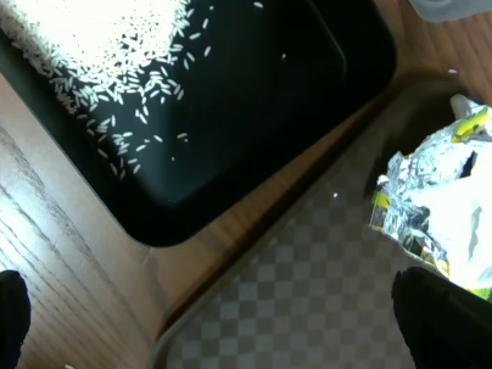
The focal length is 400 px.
<question>After the wrist spins the camera 360 degrees about its viewing axis, where does the silvery-white wrapper appear, right or left?
[a] right
[b] left</question>
<answer>[a] right</answer>
<question>If you stood behind the camera looking the way it points, which hand would be on the side of the silvery-white wrapper: left or right?
[a] right
[b] left</question>
<answer>[a] right</answer>
